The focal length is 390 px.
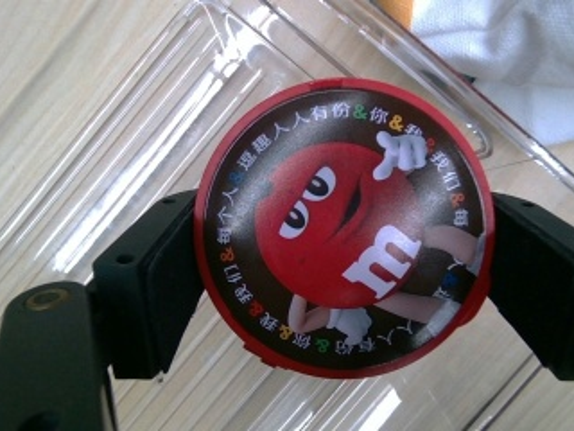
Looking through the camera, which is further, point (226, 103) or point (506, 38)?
point (226, 103)

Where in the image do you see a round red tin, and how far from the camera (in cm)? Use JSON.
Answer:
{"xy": [343, 223], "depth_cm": 7.2}

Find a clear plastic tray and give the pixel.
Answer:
(158, 108)

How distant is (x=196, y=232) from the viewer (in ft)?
0.256

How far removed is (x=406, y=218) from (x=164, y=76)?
13.5 centimetres

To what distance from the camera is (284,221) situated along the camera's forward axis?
0.241 ft

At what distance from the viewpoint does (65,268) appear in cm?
17.3

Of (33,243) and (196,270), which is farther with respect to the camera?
(33,243)

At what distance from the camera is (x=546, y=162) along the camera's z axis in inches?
6.02

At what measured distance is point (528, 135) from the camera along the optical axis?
5.78 inches

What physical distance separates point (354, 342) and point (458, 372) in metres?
0.110

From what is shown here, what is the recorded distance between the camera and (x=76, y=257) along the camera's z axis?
17.3 cm

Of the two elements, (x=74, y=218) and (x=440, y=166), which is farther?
(x=74, y=218)

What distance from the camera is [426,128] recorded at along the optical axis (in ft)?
0.229

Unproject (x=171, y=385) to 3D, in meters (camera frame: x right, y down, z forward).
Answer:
(-0.049, 0.072, 0.169)

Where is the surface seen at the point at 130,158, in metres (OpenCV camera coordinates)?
(-0.066, -0.024, 0.169)

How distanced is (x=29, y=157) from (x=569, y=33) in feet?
0.647

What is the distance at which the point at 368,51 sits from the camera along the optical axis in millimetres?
159

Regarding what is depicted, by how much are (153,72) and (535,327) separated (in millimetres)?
163
